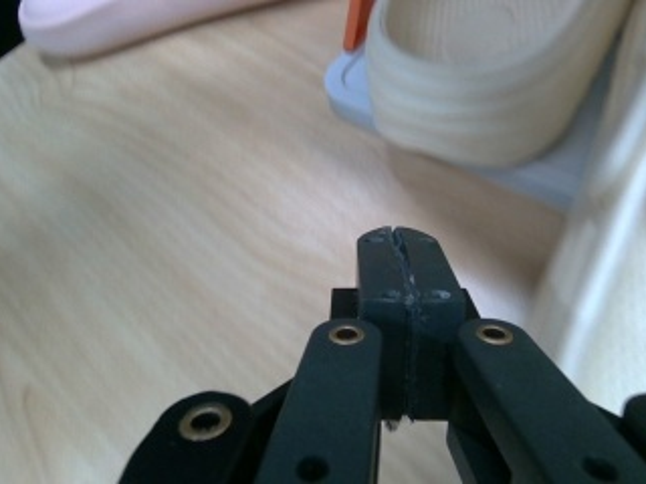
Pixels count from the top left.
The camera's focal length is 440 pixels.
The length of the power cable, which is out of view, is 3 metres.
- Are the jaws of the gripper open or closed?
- The jaws of the gripper are closed.
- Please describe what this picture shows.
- The picture shows a black robotic gripper above a pale wood-grain surface, with a cream-coloured, shoe-like object resting on a light blue-grey item, a pale pink object at the upper left and a whitish object along the right side.
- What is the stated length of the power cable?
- The stated length of the power cable is 3 metres.
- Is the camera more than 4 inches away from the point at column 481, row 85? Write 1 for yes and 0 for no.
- 1
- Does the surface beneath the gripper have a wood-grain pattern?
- Yes, the surface beneath the gripper has a wood-grain pattern.
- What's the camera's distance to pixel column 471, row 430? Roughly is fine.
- 3 inches
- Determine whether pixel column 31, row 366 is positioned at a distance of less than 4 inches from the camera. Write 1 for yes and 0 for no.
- 0
